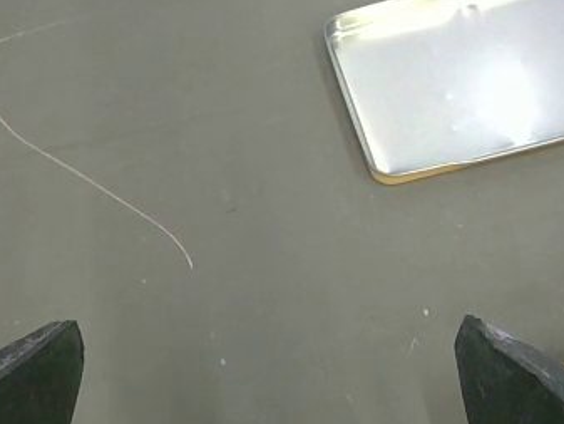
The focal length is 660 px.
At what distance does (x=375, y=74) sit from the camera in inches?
15.81

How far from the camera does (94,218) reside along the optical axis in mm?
376

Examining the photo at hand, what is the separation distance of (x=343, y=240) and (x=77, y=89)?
0.20 metres

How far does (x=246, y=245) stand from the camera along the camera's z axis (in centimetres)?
35.8

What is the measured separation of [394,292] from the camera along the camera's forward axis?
33.7cm

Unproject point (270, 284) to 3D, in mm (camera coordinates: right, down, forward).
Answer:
(-6, 38, 346)

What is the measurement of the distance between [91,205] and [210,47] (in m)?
0.13

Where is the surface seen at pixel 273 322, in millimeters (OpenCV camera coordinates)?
(-5, 57, 336)

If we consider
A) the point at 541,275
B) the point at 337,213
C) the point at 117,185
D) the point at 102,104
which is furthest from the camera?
the point at 102,104

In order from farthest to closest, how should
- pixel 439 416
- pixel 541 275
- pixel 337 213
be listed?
pixel 337 213 → pixel 541 275 → pixel 439 416

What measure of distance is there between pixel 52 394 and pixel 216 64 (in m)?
0.32

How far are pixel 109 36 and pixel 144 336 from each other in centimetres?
21.2

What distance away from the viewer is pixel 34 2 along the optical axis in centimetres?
46.1

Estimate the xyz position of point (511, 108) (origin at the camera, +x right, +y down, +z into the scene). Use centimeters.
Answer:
(13.1, -5.9, 38.1)

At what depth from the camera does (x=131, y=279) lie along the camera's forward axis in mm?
356

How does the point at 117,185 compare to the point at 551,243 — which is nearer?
the point at 551,243

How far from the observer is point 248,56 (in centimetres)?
41.8

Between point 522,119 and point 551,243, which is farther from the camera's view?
point 522,119

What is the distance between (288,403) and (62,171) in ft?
0.64

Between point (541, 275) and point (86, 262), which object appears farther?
point (86, 262)

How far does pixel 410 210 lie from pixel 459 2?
5.90 inches

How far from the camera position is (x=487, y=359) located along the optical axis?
0.420 ft

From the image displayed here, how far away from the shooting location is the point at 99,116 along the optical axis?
1.343ft
